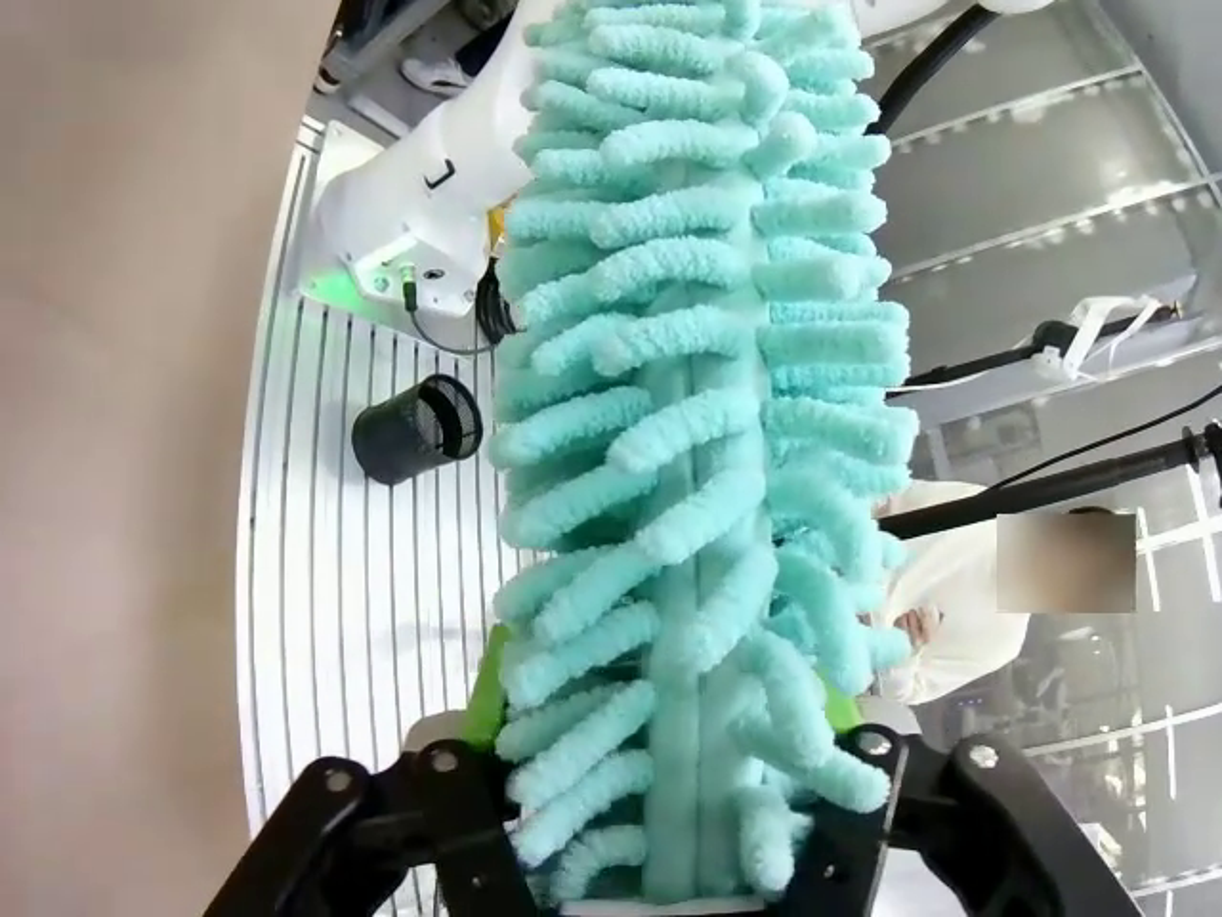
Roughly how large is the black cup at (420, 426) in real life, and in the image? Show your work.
True size ≈ 12.5 cm
Endpoints: (356, 452), (475, 406)
Size in pixels = sqrt((475 - 356)^2 + (452 - 406)^2) = 128 px
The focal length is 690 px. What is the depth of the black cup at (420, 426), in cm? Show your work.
Depth = focal length * true size / size in pixels = 690 * 12.5 / 128 = 67.4 cm
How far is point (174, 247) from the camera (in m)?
0.373
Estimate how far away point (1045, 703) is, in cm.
204.9
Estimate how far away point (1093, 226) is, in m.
2.085
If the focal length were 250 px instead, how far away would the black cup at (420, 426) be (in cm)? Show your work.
Depth = focal length * true size / size in pixels = 250 * 12.5 / 128 = 24.4 cm
